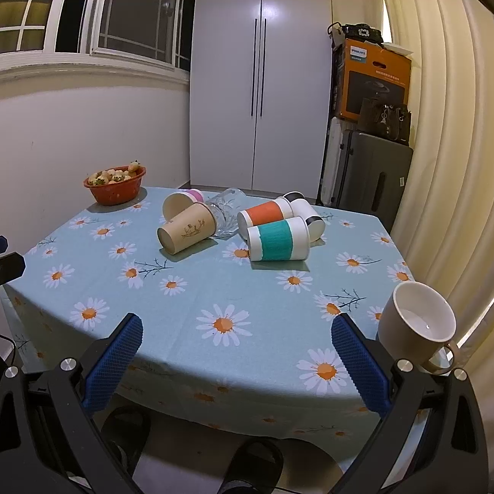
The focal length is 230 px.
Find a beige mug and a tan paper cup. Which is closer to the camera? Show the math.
Beige mug: pixel (418, 319), depth ≈ 23.8 cm
Tan paper cup: pixel (194, 225), depth ≈ 38.2 cm
Comparison: 23.8 < 38.2
Answer: beige mug
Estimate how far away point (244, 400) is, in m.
0.226
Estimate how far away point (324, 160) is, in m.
1.507
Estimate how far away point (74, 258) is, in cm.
36.7
